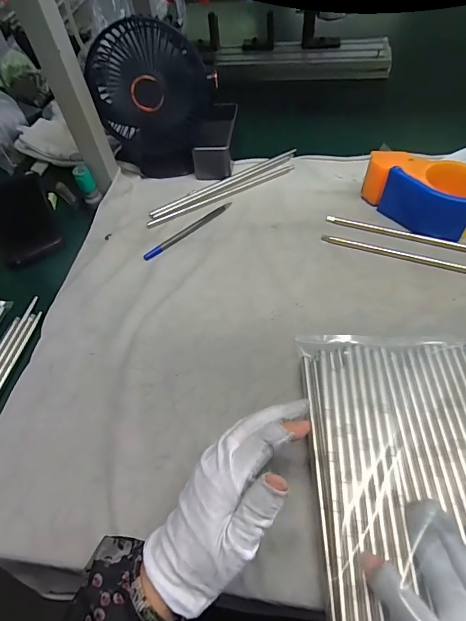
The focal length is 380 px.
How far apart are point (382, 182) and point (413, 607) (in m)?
0.413

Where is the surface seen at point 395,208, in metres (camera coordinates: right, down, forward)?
(0.198, -0.124, 0.467)

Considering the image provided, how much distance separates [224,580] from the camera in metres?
0.225

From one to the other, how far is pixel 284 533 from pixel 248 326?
7.52 inches

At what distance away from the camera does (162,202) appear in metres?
0.533

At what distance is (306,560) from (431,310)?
0.849 feet

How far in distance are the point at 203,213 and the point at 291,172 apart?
0.145m

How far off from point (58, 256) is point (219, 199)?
0.224 metres

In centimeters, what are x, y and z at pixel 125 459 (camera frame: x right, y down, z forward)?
(-9.3, 12.9, 33.1)

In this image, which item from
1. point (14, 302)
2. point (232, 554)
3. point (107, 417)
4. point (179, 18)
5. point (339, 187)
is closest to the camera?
point (232, 554)

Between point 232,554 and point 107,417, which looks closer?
point 232,554

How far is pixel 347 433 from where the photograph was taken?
307 mm

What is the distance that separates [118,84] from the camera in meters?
0.478

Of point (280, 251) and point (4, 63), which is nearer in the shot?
point (280, 251)

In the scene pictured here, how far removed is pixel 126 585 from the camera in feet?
0.790

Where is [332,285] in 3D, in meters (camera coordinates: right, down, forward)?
(0.111, -0.028, 0.426)

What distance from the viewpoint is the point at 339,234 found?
0.469 m

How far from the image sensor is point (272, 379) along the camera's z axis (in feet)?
1.183

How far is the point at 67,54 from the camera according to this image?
41.7 centimetres

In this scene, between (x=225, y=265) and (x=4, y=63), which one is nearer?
(x=225, y=265)

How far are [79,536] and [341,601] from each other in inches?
7.78

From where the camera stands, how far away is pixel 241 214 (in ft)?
1.658

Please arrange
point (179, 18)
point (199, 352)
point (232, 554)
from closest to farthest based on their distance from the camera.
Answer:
point (232, 554), point (199, 352), point (179, 18)
